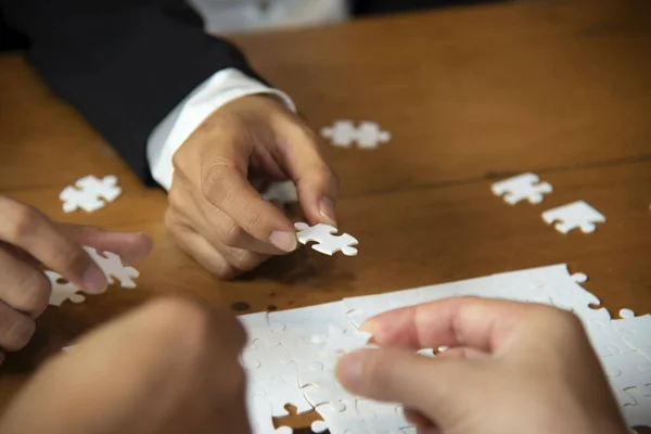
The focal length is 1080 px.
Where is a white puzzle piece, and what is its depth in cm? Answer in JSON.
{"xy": [355, 135], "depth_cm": 74.3}
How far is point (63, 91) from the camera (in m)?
0.760
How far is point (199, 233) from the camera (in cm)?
63.3
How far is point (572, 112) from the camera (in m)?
0.765
